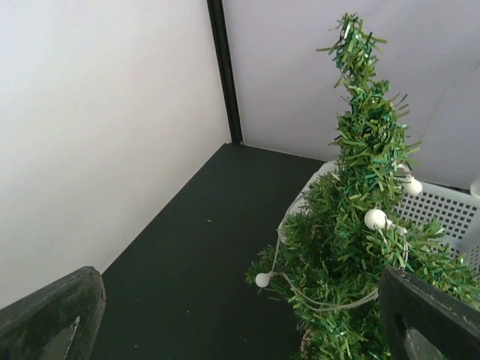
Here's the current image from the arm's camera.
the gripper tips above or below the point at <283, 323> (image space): above
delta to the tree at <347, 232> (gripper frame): 0.078 m to the right; 0.059 m down; 0.112 m forward
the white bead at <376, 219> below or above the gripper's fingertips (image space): above
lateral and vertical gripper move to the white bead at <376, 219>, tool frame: 0.094 m to the right; 0.043 m down
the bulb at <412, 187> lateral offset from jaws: 0.117 m to the right
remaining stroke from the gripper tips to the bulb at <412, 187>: 0.111 m
